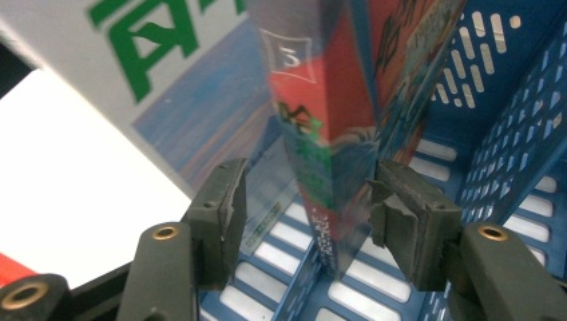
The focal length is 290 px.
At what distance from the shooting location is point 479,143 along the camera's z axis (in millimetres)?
260

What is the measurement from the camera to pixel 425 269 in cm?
7.3

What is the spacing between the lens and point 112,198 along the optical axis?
333mm

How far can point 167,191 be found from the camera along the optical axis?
1.068 feet

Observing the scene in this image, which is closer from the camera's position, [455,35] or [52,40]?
[52,40]

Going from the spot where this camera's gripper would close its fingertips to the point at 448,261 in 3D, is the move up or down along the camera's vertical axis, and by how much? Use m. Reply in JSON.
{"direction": "down", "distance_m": 0.018}

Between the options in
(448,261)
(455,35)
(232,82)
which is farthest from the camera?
(455,35)

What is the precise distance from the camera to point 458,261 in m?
0.068

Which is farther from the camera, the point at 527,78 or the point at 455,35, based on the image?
the point at 455,35

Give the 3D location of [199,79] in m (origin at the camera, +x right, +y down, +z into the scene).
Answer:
(-0.038, -0.037, 0.132)

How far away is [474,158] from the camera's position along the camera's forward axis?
26.1cm

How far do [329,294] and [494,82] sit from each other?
21.2 centimetres

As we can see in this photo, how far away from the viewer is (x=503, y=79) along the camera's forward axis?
215 mm

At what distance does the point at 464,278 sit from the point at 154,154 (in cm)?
12.1

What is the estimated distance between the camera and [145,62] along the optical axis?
4.23 inches

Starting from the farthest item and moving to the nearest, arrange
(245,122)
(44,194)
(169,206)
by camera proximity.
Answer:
1. (44,194)
2. (169,206)
3. (245,122)

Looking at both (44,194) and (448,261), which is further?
(44,194)

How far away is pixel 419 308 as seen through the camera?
224mm

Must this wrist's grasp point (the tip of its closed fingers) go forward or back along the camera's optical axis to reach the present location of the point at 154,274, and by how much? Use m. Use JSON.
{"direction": "back", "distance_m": 0.058}

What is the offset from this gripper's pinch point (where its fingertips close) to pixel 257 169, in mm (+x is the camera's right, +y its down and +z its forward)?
(-27, -1, 96)

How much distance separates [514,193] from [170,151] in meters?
0.156

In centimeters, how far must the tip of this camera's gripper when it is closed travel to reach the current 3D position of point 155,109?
6.8

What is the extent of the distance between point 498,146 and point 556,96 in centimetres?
6.8

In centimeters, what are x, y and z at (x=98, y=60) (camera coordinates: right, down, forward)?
(-6.0, -3.3, 9.4)

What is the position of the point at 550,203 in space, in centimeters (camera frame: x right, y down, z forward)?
(22.9, 3.7, 24.8)

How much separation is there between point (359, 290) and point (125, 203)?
26.3 cm

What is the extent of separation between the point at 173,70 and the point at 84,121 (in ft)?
1.245
